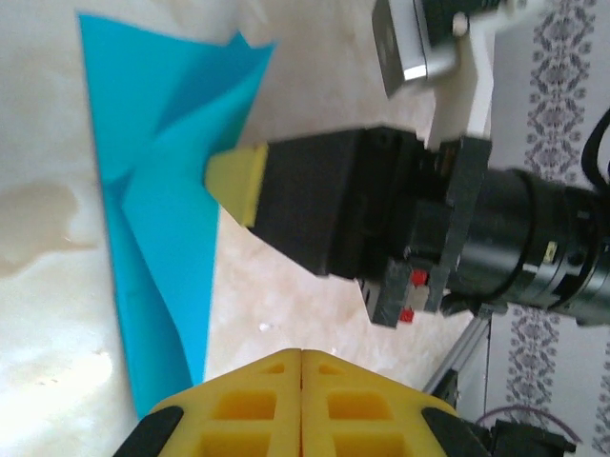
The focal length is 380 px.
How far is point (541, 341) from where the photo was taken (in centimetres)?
63.5

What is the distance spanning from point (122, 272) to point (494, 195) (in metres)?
0.145

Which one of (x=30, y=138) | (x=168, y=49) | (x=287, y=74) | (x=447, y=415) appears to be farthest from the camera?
(x=287, y=74)

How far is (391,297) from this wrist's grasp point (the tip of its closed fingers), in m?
0.044

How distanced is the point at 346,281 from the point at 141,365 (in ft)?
0.522

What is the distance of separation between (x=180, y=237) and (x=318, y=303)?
11.9 centimetres

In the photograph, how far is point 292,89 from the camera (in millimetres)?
210

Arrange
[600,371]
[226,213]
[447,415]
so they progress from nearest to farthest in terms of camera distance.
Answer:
[447,415] < [226,213] < [600,371]

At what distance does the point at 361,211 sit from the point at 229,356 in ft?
0.351

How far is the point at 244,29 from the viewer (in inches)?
7.04

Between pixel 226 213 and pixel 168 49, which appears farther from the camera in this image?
pixel 226 213

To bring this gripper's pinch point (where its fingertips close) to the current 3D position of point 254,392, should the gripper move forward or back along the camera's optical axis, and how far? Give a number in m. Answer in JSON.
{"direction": "back", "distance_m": 0.022}

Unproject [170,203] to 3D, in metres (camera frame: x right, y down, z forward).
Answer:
(-0.054, -0.012, 0.157)

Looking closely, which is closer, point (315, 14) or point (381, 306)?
point (381, 306)

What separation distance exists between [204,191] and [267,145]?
0.145 ft

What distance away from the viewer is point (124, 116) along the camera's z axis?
0.138 m

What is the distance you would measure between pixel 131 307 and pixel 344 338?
17.6cm

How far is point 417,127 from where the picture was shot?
0.346 metres

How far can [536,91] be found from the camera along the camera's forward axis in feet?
1.834

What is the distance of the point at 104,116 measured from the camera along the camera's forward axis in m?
0.133

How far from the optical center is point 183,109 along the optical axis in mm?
156

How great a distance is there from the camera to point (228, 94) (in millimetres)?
158

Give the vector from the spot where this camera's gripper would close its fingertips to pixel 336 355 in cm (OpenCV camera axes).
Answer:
(2.8, 5.8, 18.4)

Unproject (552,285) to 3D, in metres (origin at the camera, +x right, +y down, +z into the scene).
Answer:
(0.099, 0.021, 0.144)

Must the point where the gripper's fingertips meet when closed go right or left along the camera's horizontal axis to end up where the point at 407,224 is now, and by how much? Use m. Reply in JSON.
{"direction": "right", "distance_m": 0.034}

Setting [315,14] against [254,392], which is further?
[315,14]

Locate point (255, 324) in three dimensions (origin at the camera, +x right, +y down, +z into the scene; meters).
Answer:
(-0.024, 0.051, 0.207)
